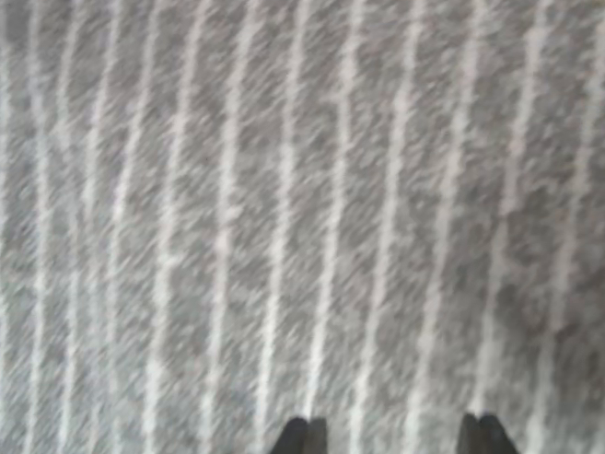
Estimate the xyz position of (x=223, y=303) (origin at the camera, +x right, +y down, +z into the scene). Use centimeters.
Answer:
(-1.8, 1.5, 15.7)

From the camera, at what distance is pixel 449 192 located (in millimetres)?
125

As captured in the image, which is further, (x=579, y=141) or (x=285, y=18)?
(x=285, y=18)

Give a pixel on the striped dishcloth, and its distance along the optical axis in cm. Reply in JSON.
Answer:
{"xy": [387, 215], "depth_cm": 13.3}

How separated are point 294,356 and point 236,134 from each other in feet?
0.162

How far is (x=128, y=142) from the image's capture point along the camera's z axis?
161mm

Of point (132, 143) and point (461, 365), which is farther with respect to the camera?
point (132, 143)

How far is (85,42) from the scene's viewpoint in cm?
16.1

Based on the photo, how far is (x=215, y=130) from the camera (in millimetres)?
149

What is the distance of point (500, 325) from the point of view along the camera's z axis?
0.416 ft

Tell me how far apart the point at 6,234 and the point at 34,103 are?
0.036 metres

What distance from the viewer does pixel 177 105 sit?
152 mm

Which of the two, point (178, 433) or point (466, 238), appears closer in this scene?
point (466, 238)

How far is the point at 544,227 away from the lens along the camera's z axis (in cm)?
11.8

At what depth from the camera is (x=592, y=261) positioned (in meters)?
0.115

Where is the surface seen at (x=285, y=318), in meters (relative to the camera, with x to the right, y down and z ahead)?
(-0.003, 0.018, 0.151)

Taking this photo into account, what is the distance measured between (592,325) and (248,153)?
0.265 feet

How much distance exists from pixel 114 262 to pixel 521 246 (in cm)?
10.3
